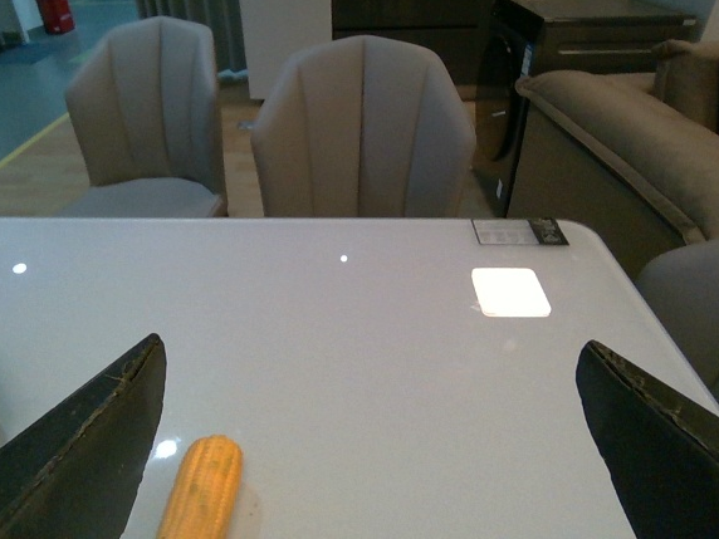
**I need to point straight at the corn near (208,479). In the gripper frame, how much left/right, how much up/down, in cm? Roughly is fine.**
Left by 10 centimetres, down by 28 centimetres.

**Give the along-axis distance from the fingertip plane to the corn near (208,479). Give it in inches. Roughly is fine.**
~7 inches.

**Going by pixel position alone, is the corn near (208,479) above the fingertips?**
No.

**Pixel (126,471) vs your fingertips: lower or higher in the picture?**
Lower.

